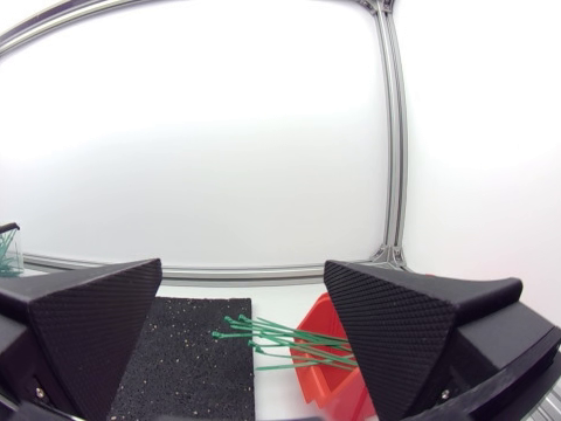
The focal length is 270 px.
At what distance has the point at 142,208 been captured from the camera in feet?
1.97

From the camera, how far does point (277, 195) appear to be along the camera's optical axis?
63.6 cm

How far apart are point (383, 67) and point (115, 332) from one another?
74.7 centimetres

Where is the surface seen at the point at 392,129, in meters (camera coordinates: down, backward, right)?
(-0.198, -0.606, 0.286)

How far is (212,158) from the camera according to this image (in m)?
0.60

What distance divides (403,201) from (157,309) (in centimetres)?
61.7

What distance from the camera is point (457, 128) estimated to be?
16.10 inches

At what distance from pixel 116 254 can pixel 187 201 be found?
25.9cm

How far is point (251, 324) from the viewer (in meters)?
0.33

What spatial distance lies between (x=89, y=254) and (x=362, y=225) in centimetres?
75.8

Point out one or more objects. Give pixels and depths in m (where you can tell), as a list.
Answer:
- green ties (269, 337)
- red box (318, 351): 0.302 m

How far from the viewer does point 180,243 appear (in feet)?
2.06

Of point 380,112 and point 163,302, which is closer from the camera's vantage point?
point 163,302

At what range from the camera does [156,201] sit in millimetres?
601

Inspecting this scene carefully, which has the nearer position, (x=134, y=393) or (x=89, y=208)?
(x=134, y=393)

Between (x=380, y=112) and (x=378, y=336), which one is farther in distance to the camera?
(x=380, y=112)

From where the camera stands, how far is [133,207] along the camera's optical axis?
1.955ft

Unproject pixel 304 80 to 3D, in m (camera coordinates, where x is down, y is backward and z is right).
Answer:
(-0.314, -0.591, 0.066)
